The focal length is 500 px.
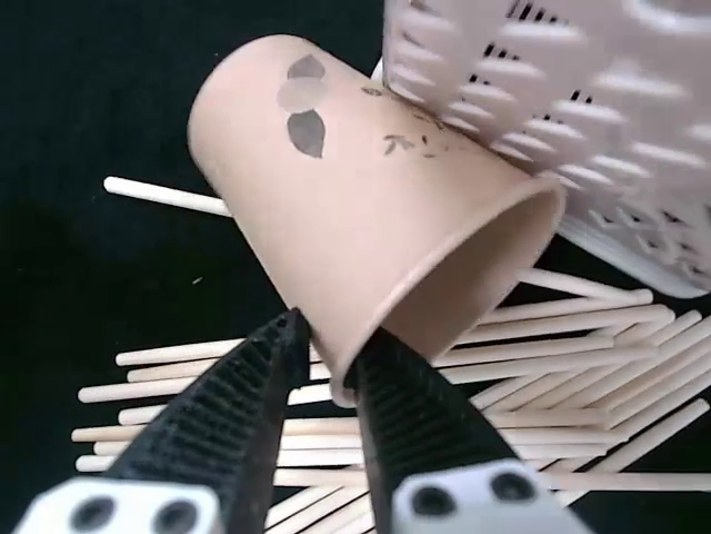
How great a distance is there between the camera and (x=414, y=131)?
0.423 feet

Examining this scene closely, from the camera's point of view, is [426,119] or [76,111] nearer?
[426,119]

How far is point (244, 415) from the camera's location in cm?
9.6

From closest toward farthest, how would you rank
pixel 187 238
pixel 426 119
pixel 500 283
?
1. pixel 426 119
2. pixel 500 283
3. pixel 187 238

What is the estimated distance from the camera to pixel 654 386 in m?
0.176

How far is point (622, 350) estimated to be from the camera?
0.178m

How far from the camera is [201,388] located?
102 mm

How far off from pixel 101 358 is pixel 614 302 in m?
0.188

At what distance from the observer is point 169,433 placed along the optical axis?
0.092 metres

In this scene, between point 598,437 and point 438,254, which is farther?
point 598,437

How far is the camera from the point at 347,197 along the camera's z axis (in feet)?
0.394

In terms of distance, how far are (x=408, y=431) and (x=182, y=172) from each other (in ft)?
0.430

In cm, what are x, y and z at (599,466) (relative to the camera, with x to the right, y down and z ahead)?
(8.9, 7.4, 18.1)

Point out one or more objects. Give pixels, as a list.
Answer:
- tan paper cup (356,224)

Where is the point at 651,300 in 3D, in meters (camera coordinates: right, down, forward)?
(0.106, 0.014, 0.178)

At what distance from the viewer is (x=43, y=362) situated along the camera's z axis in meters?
0.190

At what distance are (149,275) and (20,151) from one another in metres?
0.065
